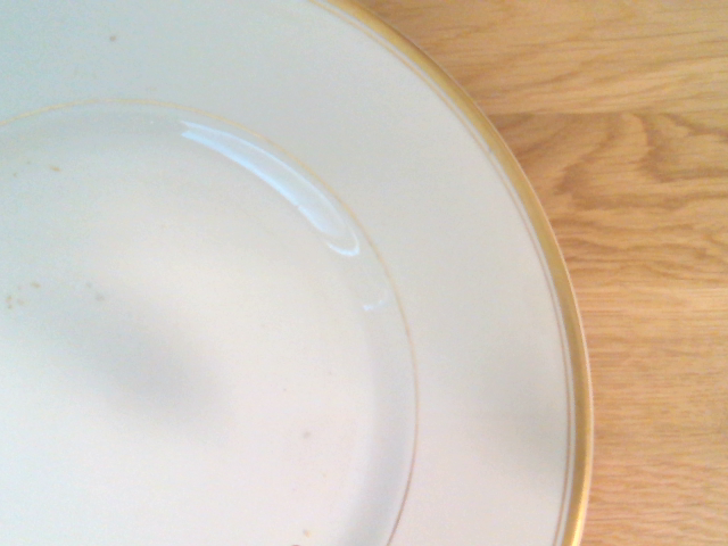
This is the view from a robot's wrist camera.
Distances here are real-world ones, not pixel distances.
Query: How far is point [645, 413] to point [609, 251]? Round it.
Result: In the real scene, point [645, 413] and point [609, 251] are separated by 5cm, point to point.
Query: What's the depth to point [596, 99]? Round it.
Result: In camera coordinates, point [596, 99] has a depth of 20cm.
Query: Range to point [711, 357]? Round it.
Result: Measured from the camera, point [711, 357] is 20cm away.
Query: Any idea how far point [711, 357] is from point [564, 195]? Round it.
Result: The segment joining point [711, 357] and point [564, 195] has a length of 6cm.
